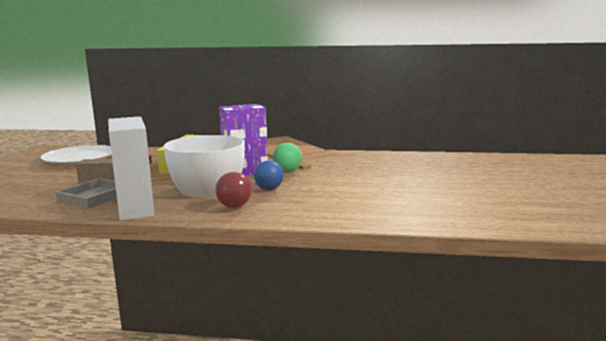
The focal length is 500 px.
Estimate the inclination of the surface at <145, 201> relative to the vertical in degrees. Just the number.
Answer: 0
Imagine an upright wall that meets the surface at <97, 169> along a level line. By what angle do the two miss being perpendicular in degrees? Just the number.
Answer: 90
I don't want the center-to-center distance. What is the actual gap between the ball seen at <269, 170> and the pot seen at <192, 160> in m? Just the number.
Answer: 0.026
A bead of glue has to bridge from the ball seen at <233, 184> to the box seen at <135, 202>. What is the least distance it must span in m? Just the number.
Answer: 0.109
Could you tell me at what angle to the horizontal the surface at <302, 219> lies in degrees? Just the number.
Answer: 0
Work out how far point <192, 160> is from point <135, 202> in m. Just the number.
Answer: 0.130
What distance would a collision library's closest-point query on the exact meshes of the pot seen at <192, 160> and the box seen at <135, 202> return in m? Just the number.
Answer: 0.037
